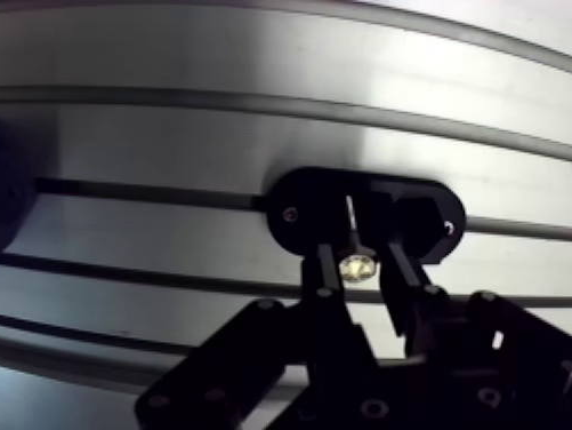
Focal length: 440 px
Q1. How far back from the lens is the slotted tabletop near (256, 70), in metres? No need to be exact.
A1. 0.20

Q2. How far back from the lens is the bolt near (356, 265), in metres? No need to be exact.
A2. 0.18

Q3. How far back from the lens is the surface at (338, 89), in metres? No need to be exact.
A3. 0.20

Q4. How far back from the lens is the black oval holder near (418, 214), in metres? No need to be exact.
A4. 0.21

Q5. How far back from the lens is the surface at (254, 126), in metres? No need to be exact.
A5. 0.21

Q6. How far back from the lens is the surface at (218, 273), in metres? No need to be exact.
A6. 0.24

